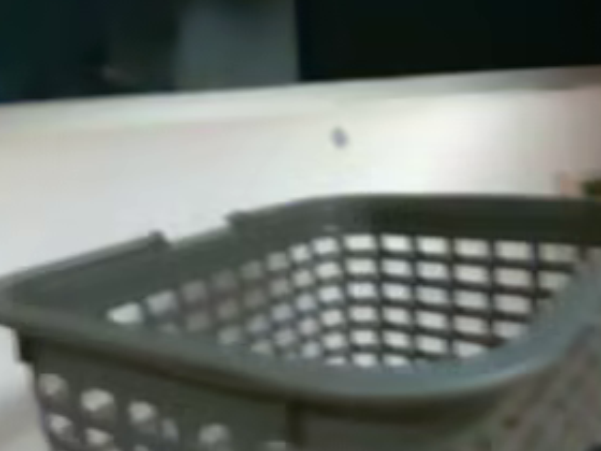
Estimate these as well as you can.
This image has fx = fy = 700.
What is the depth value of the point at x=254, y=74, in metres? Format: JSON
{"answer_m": 0.717}

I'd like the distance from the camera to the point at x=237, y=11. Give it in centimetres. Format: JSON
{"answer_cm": 70.1}

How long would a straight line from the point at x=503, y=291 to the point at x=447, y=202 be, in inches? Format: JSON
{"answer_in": 3.5}

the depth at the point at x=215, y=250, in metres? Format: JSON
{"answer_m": 0.531}

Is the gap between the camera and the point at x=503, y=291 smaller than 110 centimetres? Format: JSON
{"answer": true}

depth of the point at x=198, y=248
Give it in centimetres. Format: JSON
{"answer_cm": 51.3}

